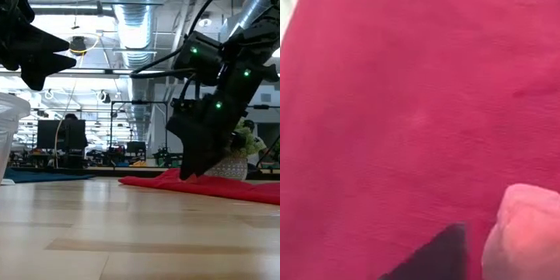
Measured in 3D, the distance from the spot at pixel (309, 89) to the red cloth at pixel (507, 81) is 5.6 cm.
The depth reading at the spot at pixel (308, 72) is 13.2 cm.
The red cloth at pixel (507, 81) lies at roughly 12.3 cm from the camera.
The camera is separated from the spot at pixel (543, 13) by 12.7 cm.
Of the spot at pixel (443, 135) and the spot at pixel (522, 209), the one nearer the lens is the spot at pixel (522, 209).
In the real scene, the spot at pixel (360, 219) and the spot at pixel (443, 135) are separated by 3.2 cm, point to point.
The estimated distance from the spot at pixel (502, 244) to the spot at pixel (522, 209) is 0.9 cm.
